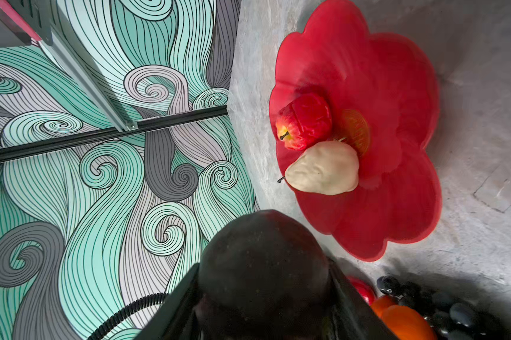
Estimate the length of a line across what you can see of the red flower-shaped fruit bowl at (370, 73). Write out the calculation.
Real size: about 23.0 cm
Edges: (350, 2), (358, 258)
Apparent size = sqrt((358 - 350)^2 + (258 - 2)^2) = 256 px
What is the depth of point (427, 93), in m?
0.123
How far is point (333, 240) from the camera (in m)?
0.352
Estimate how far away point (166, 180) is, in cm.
74.5
